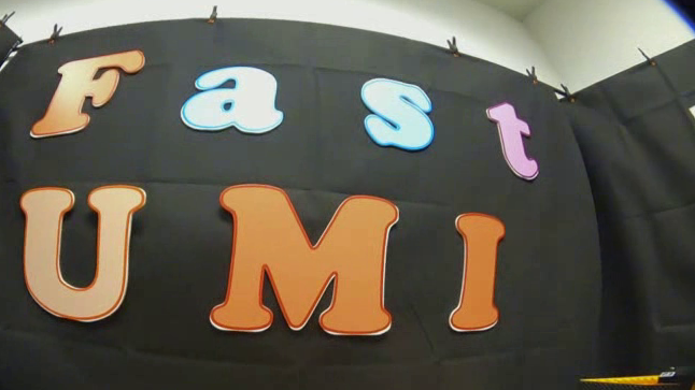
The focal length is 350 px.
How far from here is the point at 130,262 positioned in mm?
579

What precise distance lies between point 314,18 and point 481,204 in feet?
2.70

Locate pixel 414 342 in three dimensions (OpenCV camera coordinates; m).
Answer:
(0.165, 0.356, 0.693)

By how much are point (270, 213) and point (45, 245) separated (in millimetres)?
521

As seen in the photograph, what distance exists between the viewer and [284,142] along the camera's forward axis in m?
0.78

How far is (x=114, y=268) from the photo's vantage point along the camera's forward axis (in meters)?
0.56

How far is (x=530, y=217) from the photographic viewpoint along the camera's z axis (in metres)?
0.94

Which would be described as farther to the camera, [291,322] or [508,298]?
[508,298]

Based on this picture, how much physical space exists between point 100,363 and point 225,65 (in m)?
0.89

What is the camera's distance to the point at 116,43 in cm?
77.6

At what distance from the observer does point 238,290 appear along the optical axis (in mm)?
619

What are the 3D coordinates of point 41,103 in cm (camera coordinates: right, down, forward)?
(-78.5, -35.3, 64.0)

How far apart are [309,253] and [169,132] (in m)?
0.45

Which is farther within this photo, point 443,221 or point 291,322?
point 443,221

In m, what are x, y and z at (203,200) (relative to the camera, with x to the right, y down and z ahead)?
(-0.294, 0.006, 0.670)

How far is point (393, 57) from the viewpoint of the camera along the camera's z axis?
0.99m

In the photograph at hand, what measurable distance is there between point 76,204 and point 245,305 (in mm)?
464

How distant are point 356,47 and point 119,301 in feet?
3.23

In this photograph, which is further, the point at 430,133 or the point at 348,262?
the point at 430,133

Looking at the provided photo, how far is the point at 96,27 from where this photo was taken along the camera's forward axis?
789 mm

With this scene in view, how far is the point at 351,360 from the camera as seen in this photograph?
2.144 ft
